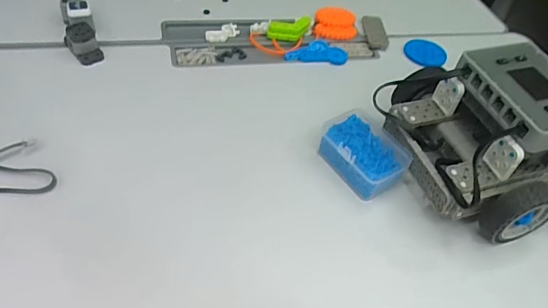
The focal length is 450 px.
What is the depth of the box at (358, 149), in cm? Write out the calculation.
Edge pixels: (331, 119), (393, 185)
Real size ≈ 8.3 cm
Size in the image = √((393 - 331)² + (185 - 119)²) = 91 px
Depth = focal length × real size / size in the image = 450 × 8.3 / 91 = 41.0 cm
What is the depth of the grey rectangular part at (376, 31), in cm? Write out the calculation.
Edge pixels: (369, 15), (380, 50)
Real size ≈ 4.5 cm
Size in the image = √((380 - 369)² + (50 - 15)²) = 37 px
Depth = focal length × real size / size in the image = 450 × 4.5 / 37 = 54.7 cm
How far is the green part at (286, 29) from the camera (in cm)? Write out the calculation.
Edge pixels: (266, 31), (310, 24)
Real size ≈ 5.4 cm
Size in the image = √((310 - 266)² + (31 - 24)²) = 45 px
Depth = focal length × real size / size in the image = 450 × 5.4 / 45 = 54.0 cm
